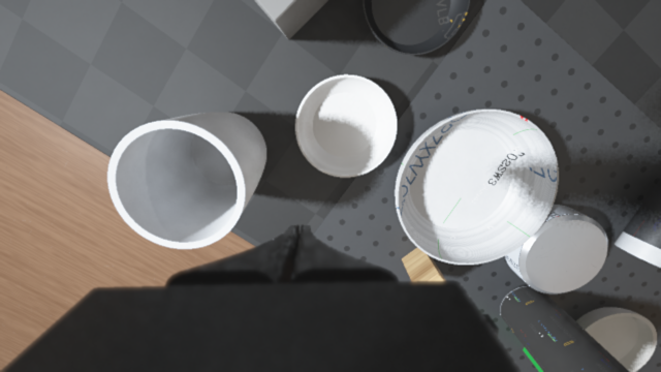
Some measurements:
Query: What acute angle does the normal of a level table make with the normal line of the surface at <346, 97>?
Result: 2 degrees
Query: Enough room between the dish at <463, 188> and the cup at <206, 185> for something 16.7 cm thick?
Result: No
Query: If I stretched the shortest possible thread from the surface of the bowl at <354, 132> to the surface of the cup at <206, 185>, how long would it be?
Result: 3.0 cm
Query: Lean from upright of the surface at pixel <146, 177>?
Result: 1 degree
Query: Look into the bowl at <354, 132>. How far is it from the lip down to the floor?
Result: 1.9 cm
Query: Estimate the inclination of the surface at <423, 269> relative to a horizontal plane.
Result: 90 degrees
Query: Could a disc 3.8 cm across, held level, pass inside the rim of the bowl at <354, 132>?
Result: Yes
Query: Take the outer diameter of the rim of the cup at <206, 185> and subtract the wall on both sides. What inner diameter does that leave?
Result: 7.3 cm
